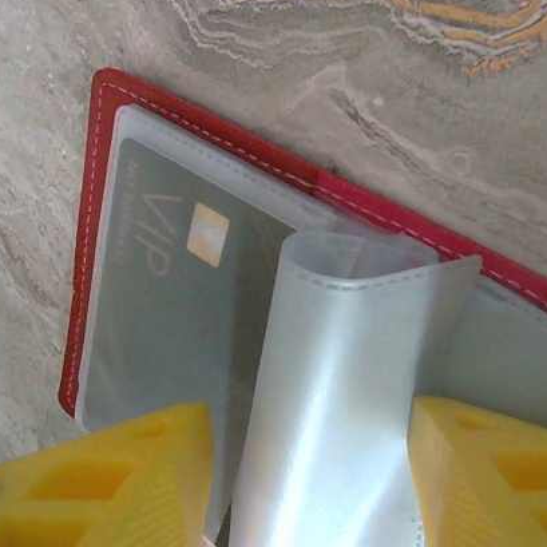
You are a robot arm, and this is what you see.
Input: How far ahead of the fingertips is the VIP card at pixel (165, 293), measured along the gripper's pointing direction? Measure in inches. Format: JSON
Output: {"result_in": 1.0}
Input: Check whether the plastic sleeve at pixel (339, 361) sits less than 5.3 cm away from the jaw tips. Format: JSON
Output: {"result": true}
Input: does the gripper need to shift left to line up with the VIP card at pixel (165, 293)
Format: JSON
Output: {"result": true}
